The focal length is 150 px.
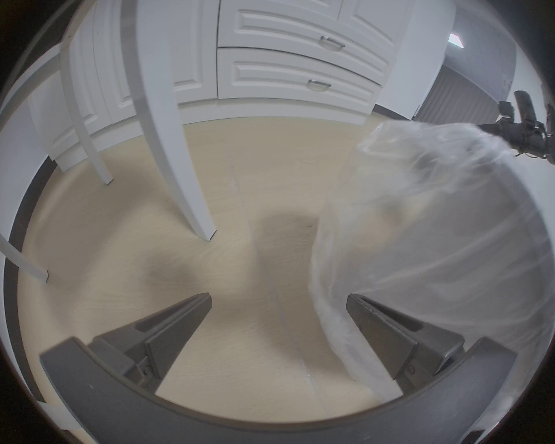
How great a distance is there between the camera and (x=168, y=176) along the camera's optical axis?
12.2 cm

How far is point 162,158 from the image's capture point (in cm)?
10.4

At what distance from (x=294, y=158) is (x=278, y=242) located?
0.852 ft

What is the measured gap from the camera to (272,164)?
365 millimetres

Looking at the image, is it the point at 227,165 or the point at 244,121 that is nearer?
the point at 227,165

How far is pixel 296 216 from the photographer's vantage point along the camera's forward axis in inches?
11.30

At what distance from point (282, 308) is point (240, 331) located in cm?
6.7

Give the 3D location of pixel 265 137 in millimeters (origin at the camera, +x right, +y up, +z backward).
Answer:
(-35, 276, -442)

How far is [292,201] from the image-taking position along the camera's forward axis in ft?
1.010

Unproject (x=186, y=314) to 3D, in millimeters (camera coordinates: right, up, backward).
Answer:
(-48, -49, -65)

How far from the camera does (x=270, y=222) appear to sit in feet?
0.892

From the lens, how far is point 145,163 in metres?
0.316

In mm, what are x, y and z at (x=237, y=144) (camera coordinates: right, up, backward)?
(-114, 226, -398)

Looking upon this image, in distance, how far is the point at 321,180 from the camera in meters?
0.359

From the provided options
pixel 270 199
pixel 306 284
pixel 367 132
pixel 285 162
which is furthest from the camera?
pixel 367 132

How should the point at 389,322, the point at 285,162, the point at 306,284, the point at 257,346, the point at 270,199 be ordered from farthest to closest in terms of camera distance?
1. the point at 285,162
2. the point at 270,199
3. the point at 306,284
4. the point at 257,346
5. the point at 389,322

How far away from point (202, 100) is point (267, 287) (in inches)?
24.10

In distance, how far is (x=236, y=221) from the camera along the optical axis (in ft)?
0.860

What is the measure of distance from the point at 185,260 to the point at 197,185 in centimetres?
12.9

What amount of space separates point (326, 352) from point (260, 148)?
47.7cm

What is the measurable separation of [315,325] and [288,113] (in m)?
0.731

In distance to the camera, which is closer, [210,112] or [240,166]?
[240,166]

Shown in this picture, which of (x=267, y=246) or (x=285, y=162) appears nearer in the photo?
(x=267, y=246)
